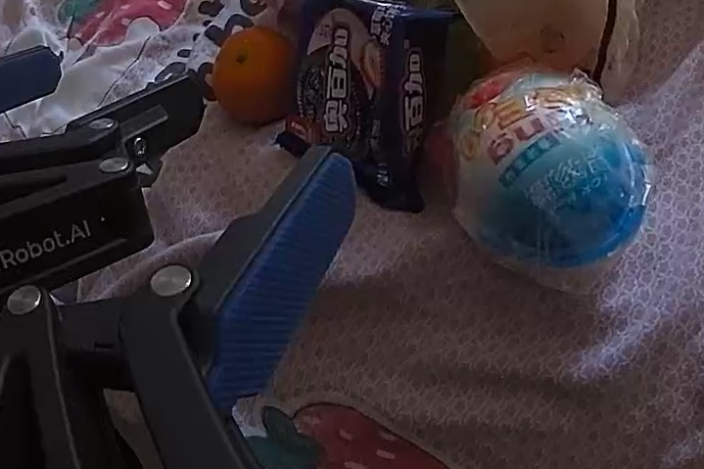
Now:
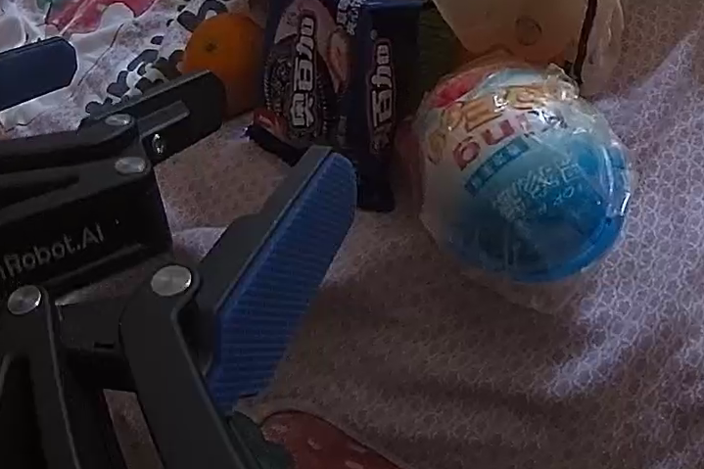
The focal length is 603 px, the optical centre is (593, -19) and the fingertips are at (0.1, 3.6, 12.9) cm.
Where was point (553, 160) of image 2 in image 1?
[581, 153]
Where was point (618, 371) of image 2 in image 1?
[640, 354]
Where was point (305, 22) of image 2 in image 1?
[339, 33]
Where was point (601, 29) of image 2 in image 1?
[620, 38]
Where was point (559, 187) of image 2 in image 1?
[587, 178]
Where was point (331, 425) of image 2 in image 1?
[363, 415]
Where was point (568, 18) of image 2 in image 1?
[589, 27]
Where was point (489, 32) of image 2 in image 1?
[515, 41]
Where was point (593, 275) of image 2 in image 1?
[616, 265]
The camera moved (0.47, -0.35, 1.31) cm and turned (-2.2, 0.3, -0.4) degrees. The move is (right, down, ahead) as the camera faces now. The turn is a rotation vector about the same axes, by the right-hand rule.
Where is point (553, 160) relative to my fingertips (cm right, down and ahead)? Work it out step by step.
Same point in image 1: (581, 153)
Lens distortion: small
Without the rotation = (581, 153) rotated by (2.2, -0.3, 0.4) degrees = (577, 128)
Shift in y = 128 − 160 = -32 px
Pixels from centre = 128 − (-19) = 147 px
Depth = (focal length × move down − pixels from centre × move ahead) ÷ shift = (603 × (-0.35) − 147 × 1.31) ÷ (-32) = (-211.05 − 192.57) ÷ (-32) = -403.62 ÷ (-32) = 12.6 cm
Right of the camera ≈ -0.9 cm
Down from the camera ≈ 3.9 cm
From the fingertips = (right, down, depth) − fingertips = (-0.9, 3.9, 12.6) − (0.1, 3.6, 12.9) = (-1.0, 0.3, -0.3) cm
If I closed now, would that point be between the fingertips? yes
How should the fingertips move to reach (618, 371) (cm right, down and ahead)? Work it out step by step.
Same point in image 1: (640, 354)
Lens distortion: too large to triangulate
Estimated depth ≈ 12.3 cm
Right of the camera ≈ 0.6 cm
Down from the camera ≈ 9.4 cm
From the fingertips = (right, down, depth) − fingertips = (0.6, 9.4, 12.3) − (0.1, 3.6, 12.9) = (0.5, 5.8, -0.6) cm
If I closed now, would that point be between the fingertips? no
